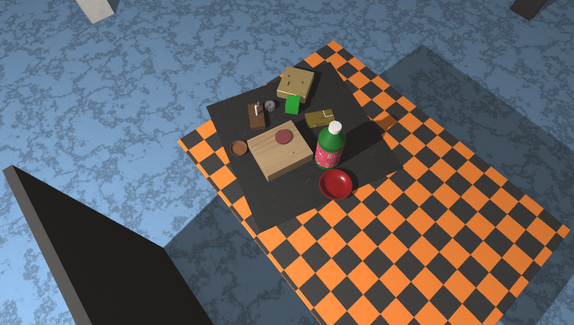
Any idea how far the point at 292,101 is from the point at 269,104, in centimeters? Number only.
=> 8
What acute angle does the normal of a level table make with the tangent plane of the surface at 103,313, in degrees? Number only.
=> 0
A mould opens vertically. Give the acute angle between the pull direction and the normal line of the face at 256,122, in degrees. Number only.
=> 1
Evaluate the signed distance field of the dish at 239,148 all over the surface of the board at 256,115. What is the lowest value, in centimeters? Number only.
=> 5
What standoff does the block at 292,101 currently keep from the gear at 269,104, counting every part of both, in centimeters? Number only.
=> 3
